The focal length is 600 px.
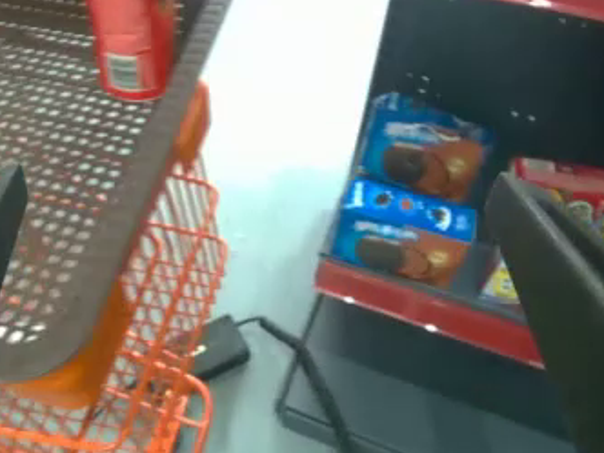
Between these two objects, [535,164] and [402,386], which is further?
[402,386]

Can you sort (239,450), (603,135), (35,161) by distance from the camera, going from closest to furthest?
(35,161) < (603,135) < (239,450)

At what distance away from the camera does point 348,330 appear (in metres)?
1.059

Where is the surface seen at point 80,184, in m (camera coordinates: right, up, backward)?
(-0.149, 0.028, -0.388)

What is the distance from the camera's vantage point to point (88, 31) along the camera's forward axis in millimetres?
473

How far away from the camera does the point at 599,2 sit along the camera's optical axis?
1.282ft

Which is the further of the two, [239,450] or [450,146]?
[239,450]

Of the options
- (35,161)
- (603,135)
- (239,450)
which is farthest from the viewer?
(239,450)

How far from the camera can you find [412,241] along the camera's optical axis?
25.12 inches

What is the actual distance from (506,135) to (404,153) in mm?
114

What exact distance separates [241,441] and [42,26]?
0.754m

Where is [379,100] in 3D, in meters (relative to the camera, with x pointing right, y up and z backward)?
(0.087, 0.145, -0.710)

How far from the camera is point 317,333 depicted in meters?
1.045

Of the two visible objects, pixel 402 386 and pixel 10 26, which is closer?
pixel 10 26

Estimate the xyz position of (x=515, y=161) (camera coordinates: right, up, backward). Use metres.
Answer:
(0.231, 0.072, -0.699)

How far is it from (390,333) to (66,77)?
2.505 feet

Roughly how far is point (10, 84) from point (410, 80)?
1.469 ft

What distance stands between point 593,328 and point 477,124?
2.117ft

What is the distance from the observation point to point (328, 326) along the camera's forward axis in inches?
41.70

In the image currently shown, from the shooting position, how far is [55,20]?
46.9 centimetres

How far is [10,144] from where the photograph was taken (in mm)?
403

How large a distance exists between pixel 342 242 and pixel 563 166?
9.62 inches

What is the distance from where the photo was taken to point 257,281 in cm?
118.1
